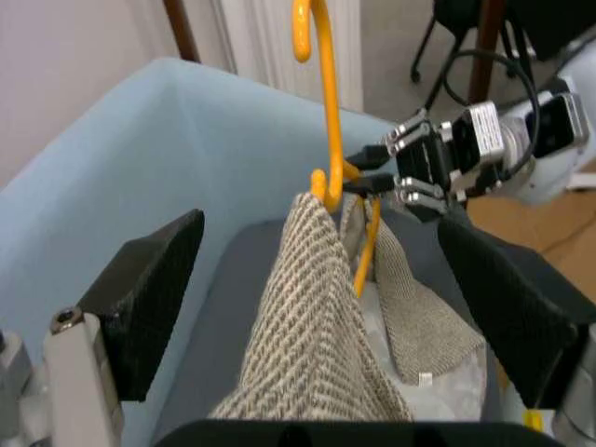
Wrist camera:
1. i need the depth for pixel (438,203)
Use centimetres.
roughly 31 cm
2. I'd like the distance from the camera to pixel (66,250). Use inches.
roughly 18 in
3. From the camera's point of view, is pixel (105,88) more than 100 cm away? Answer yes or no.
no
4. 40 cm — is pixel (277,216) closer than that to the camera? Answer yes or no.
no
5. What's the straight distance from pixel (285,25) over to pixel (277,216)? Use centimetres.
roughly 57 cm
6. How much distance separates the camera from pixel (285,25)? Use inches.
roughly 42 in
